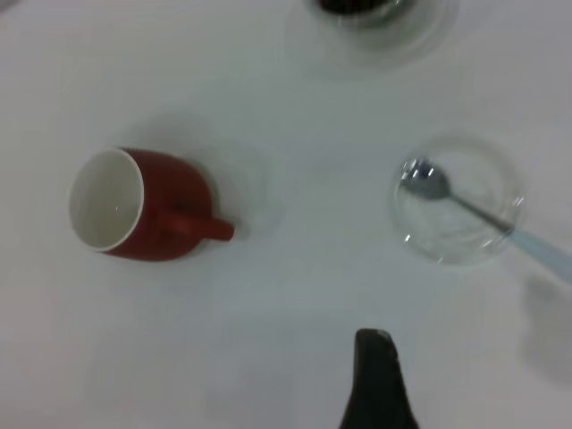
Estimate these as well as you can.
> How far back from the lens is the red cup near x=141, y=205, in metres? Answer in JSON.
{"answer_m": 0.393}
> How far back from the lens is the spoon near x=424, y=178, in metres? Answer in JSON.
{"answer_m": 0.386}
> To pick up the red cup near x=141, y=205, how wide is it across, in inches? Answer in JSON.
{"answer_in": 4.3}
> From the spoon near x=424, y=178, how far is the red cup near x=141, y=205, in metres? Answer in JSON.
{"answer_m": 0.203}
